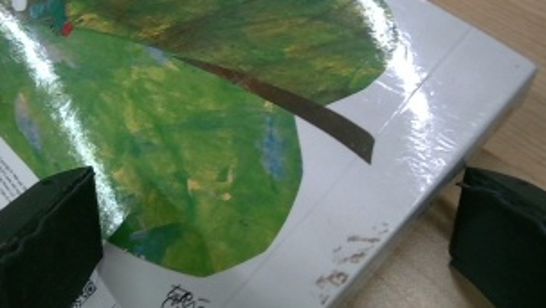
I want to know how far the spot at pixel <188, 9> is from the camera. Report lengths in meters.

0.11

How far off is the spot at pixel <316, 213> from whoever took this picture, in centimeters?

8

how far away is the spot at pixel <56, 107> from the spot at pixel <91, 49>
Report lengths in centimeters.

2

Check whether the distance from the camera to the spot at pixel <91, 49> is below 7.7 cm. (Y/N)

N

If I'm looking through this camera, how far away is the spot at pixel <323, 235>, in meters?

0.08

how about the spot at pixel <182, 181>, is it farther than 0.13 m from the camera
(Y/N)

N

